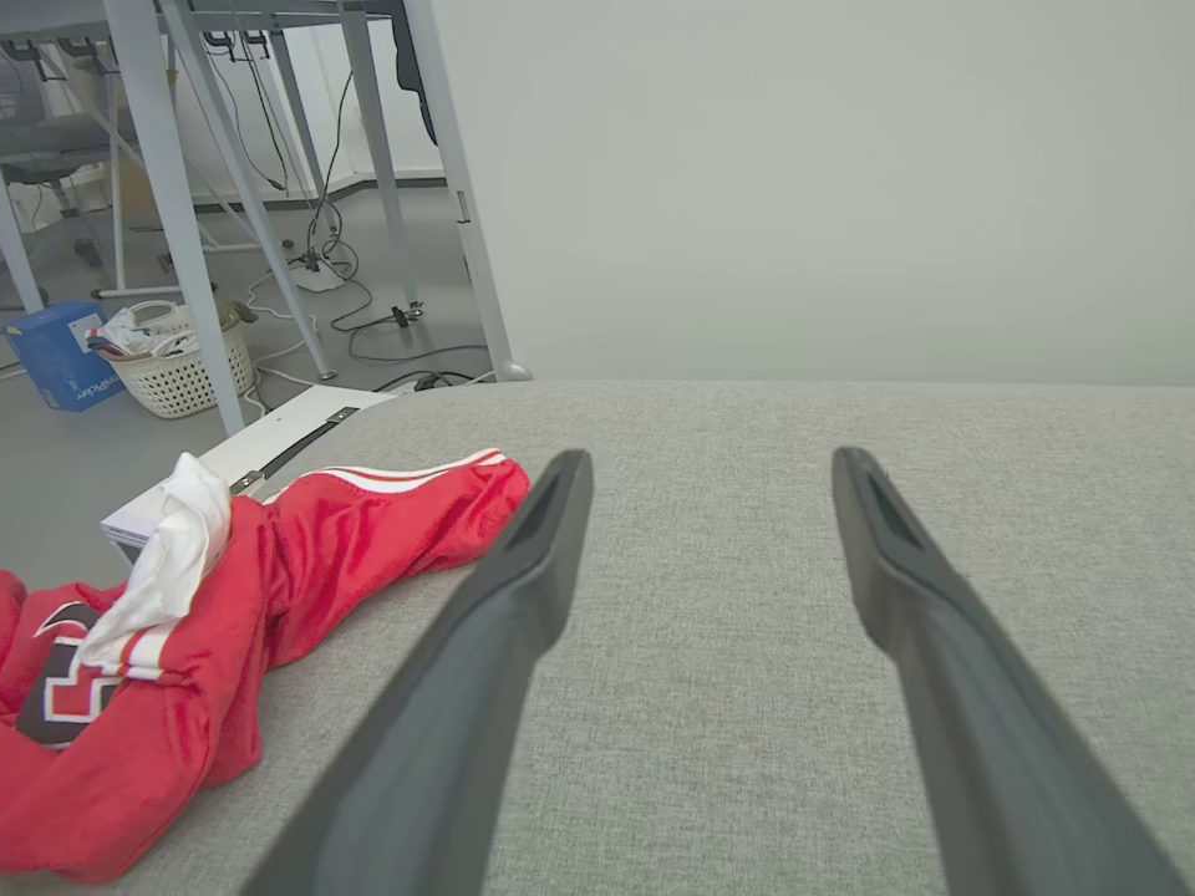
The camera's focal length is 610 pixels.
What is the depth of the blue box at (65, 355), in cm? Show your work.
Real size ≈ 21.6 cm
Endpoints: (46, 307), (86, 408)
Size in the image = √((86 − 46)² + (408 − 307)²) = 109 px
Distance from the camera = focal length × real size ÷ size in the image = 610 × 21.6 ÷ 109 = 120.9 cm
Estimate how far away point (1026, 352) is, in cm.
65.0
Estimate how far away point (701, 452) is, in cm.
38.3
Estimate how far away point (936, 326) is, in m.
0.65
